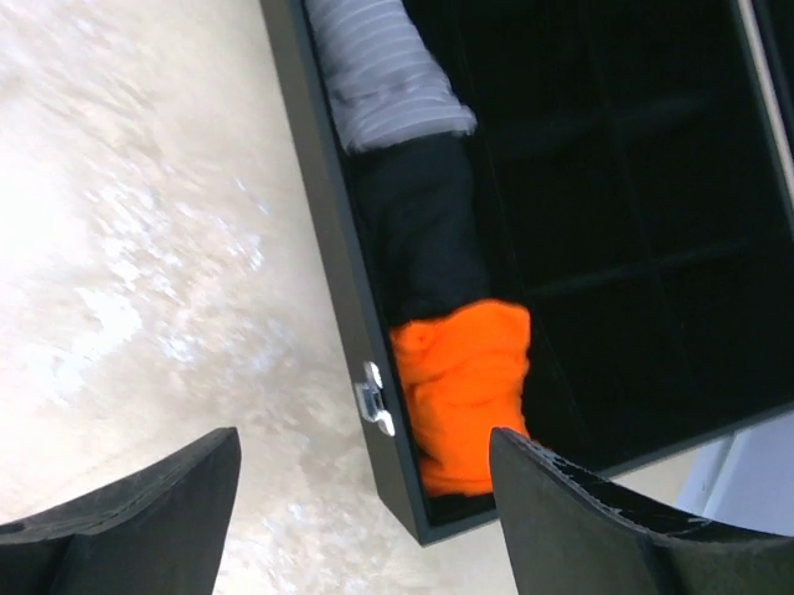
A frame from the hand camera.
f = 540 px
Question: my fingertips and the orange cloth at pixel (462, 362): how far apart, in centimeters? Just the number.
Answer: 11.8

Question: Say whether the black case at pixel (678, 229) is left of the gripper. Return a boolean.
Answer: False

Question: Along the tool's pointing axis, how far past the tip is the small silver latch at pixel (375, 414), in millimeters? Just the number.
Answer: 53

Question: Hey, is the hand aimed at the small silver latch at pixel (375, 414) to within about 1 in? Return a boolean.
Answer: False

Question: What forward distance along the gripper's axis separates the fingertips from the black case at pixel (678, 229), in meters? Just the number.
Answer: 0.165

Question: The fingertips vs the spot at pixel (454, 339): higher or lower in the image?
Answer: Lower

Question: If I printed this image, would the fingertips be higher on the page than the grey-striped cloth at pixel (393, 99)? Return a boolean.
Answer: False

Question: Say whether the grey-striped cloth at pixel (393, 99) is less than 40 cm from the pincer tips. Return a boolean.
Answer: True

